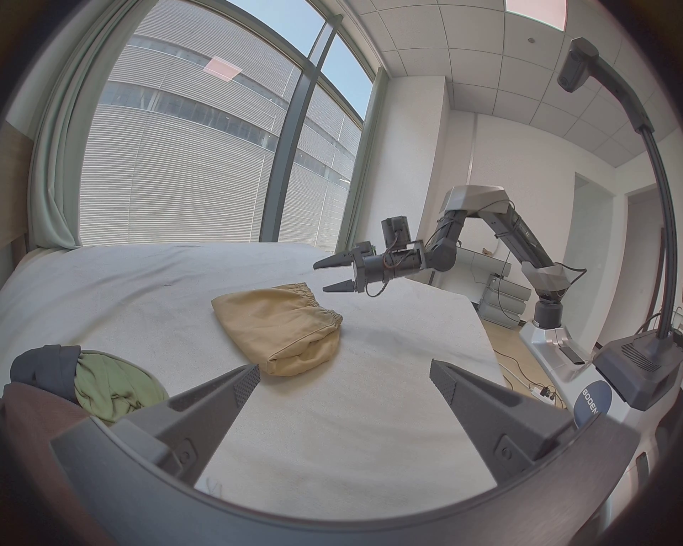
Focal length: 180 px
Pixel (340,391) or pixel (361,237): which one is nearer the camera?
pixel (340,391)
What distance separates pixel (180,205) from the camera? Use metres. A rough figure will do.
0.8
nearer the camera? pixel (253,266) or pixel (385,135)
pixel (253,266)
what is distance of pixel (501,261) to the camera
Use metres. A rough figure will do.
1.9
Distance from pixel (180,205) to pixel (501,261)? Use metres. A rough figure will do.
3.2
